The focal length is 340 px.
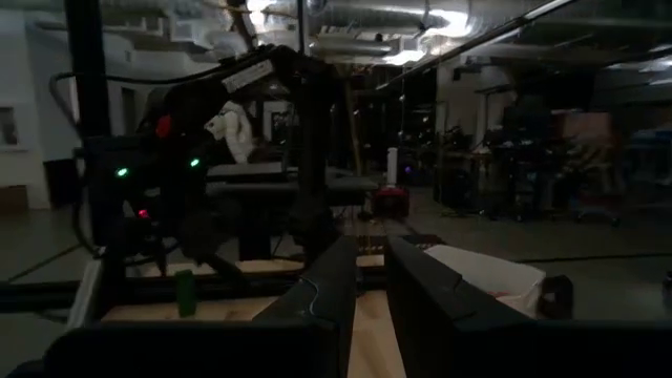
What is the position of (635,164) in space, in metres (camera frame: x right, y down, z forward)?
(3.848, -0.337, 4.381)

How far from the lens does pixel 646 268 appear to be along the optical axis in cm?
290.2

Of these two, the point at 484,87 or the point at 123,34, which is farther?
the point at 484,87

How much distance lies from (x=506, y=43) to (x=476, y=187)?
82.16 inches

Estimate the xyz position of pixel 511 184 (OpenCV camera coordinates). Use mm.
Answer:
(2318, -81, 4559)

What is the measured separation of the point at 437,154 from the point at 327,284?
5378 mm

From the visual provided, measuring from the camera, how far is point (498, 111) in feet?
16.69

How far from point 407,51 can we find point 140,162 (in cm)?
544.8

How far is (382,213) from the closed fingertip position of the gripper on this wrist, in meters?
4.39

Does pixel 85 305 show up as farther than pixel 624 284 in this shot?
No

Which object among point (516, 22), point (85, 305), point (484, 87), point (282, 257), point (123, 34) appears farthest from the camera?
point (484, 87)

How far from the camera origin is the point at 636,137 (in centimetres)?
435.6

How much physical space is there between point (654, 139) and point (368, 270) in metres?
5.38

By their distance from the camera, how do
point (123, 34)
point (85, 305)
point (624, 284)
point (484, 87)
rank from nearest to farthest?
point (85, 305)
point (624, 284)
point (123, 34)
point (484, 87)

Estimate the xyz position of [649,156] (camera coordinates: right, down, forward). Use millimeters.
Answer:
(3978, -428, 4332)

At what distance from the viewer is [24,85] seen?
411.5cm

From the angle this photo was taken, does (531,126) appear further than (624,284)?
Yes

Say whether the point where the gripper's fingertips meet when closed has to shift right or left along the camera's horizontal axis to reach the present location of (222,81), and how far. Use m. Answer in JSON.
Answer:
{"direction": "left", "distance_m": 0.166}

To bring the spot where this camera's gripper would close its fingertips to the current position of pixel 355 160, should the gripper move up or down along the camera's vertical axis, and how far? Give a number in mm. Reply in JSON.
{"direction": "up", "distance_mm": 134}

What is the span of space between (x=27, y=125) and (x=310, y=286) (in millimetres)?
5709

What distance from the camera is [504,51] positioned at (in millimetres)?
4973

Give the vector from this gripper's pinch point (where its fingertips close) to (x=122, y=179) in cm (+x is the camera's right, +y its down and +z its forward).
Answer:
(-25.1, -3.1, 26.7)

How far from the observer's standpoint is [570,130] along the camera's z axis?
4.46 meters

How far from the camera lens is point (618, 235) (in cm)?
377.4

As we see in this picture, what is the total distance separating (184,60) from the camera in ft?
15.86

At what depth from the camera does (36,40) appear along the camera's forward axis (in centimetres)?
418.4

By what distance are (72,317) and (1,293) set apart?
0.661 feet
